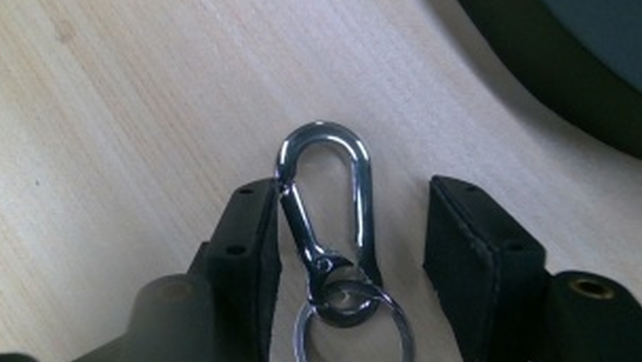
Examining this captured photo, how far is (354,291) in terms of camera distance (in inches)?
4.42

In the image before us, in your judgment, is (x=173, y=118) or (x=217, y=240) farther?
(x=173, y=118)

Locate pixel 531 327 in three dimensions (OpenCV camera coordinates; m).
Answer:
(0.033, 0.023, 0.072)

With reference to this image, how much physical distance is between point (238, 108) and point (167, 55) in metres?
0.024

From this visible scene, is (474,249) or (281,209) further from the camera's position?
(281,209)

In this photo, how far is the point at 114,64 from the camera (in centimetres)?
12.0

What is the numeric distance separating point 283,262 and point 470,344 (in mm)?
52

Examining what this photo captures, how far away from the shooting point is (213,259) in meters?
0.070

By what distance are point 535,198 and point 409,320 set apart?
0.043 meters

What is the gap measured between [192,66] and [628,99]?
0.321 ft

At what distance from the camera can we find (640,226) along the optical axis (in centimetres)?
10.9

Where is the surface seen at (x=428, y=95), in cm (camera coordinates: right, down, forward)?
(2.7, -2.1, 11.4)

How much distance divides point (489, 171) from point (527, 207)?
0.012m

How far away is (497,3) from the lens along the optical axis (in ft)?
0.321

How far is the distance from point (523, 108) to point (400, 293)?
54 mm

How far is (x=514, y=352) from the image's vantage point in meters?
0.073

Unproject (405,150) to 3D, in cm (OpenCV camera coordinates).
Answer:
(2.1, -0.8, 11.4)

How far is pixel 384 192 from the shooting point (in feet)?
0.375

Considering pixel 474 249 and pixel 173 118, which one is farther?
pixel 173 118

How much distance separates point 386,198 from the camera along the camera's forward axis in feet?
0.375

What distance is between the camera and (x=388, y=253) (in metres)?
0.114
